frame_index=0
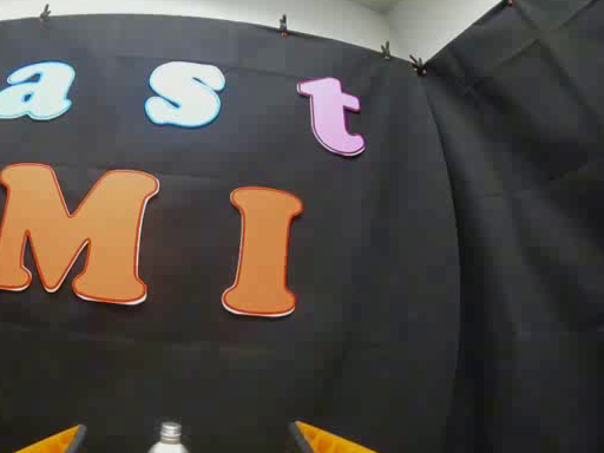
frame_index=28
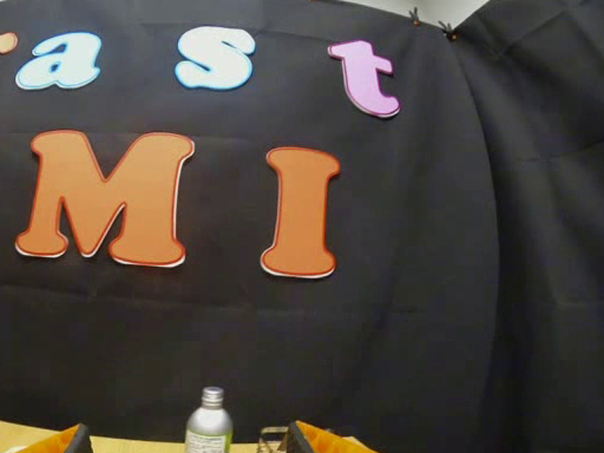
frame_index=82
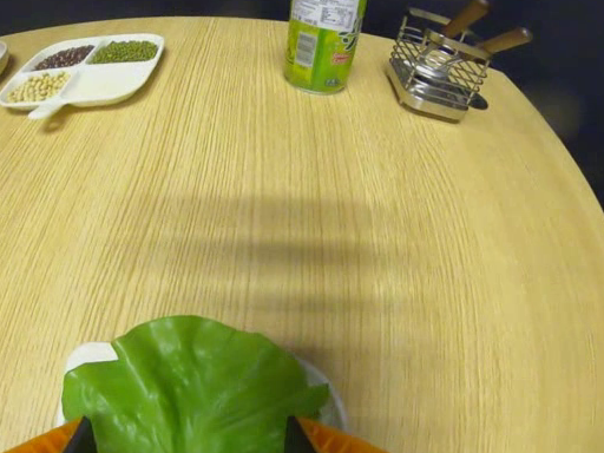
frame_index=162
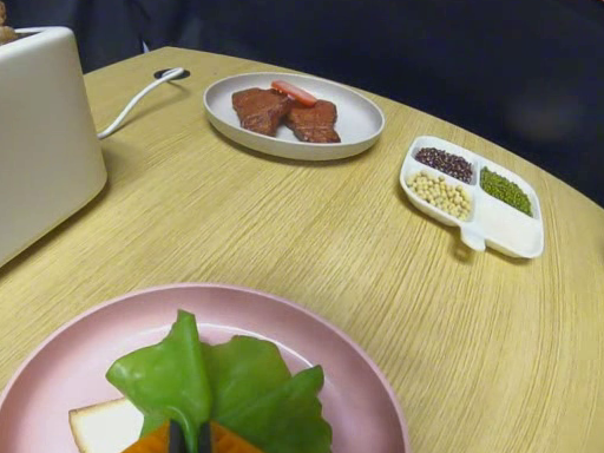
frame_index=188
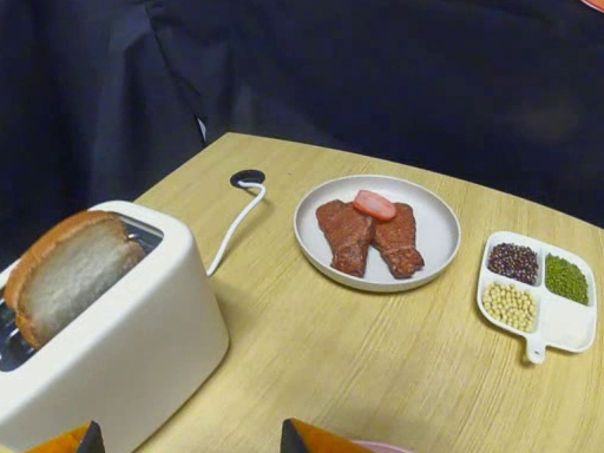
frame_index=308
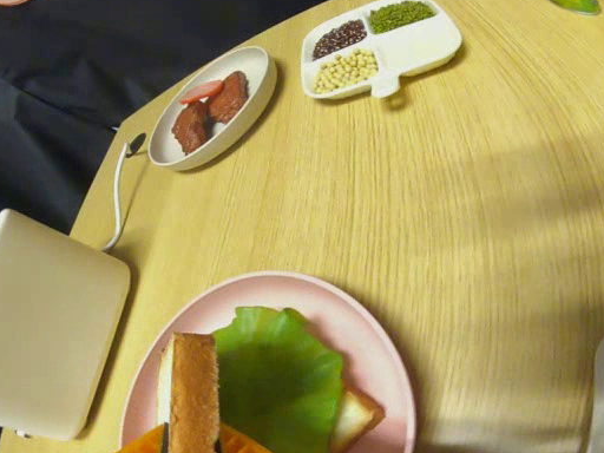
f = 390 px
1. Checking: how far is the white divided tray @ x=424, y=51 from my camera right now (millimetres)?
270 mm from the camera.
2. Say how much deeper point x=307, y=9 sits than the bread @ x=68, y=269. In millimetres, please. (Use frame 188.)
Roughly 482 mm farther from the camera.
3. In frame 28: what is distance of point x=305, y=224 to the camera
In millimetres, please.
820 mm.
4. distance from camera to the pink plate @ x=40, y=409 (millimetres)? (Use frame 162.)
142 mm or so.
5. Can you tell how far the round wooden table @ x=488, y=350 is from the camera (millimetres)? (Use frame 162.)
241 mm, roughly.
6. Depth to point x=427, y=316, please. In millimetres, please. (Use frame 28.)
It's roughly 838 mm from the lens.
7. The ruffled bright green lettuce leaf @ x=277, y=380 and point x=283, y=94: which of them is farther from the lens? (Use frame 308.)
Point x=283, y=94 is deeper.
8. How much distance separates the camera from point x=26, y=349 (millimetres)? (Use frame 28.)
Somewhere near 622 mm.
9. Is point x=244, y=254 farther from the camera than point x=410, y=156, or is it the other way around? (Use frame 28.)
Point x=410, y=156 is further.
